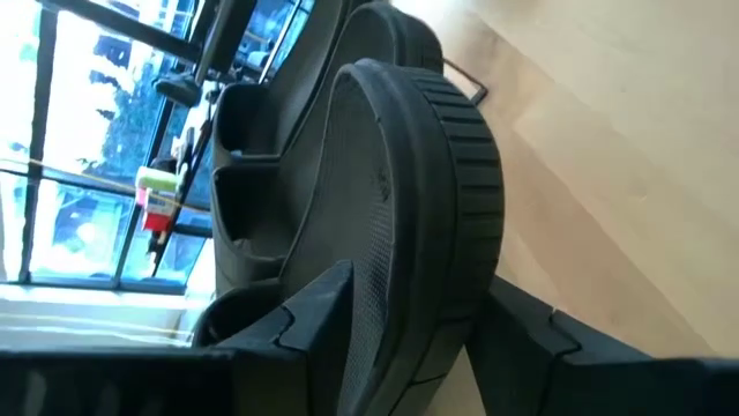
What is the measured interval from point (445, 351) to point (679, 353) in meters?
0.192

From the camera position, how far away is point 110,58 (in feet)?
9.271

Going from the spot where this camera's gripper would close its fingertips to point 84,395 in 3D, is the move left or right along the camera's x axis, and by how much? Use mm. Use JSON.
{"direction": "left", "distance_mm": 38}

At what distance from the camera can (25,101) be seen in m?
2.858

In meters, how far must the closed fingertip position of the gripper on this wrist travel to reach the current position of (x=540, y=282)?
0.196

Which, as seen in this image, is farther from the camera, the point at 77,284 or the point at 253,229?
the point at 77,284

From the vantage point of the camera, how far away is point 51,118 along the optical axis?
9.779 feet

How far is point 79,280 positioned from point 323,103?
5.056 metres

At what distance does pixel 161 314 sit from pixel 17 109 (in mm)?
2460

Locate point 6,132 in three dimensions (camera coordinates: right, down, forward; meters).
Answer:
(-2.937, -0.635, 2.968)

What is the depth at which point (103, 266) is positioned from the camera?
13.196 feet

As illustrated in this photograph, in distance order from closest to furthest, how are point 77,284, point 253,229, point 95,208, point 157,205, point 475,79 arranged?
point 253,229 → point 475,79 → point 157,205 → point 95,208 → point 77,284

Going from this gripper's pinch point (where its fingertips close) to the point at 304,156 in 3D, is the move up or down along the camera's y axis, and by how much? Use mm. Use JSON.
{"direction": "up", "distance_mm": 51}

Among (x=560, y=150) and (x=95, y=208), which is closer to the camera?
(x=560, y=150)

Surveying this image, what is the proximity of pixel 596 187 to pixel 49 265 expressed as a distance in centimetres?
503.3

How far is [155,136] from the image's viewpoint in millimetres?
3258

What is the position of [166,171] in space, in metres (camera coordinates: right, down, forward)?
(-1.383, -0.268, 2.494)

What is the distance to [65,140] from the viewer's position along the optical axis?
3116mm

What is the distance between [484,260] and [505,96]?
0.293 m

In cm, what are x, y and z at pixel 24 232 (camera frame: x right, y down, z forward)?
(-331.4, 20.2, 352.1)

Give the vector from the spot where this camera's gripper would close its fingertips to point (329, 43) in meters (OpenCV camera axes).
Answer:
(-0.034, -0.114, 0.100)

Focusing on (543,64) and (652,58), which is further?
(543,64)

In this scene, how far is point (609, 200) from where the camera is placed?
0.790ft

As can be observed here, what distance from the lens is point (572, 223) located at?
257 millimetres

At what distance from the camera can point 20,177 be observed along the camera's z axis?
10.488 feet

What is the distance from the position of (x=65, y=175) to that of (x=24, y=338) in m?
1.832

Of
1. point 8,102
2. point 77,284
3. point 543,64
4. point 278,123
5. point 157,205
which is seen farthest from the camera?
point 77,284
